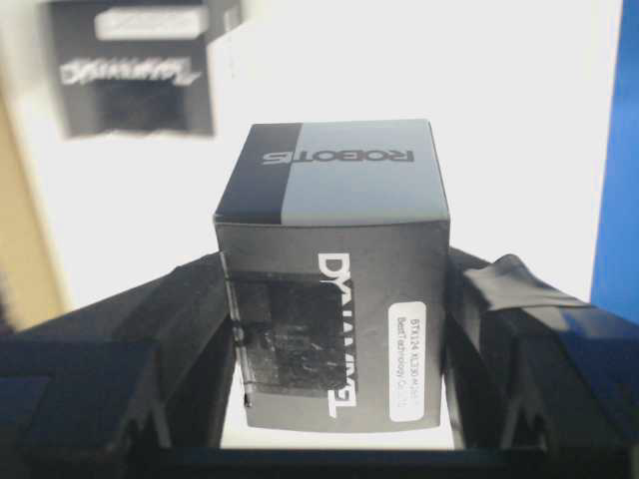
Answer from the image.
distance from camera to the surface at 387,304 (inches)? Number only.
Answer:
5.1
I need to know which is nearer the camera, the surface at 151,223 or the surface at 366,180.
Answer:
surface at 366,180
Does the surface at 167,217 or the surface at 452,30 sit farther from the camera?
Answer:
surface at 167,217
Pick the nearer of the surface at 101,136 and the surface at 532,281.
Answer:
surface at 532,281
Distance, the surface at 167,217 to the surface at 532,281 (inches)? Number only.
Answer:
8.2
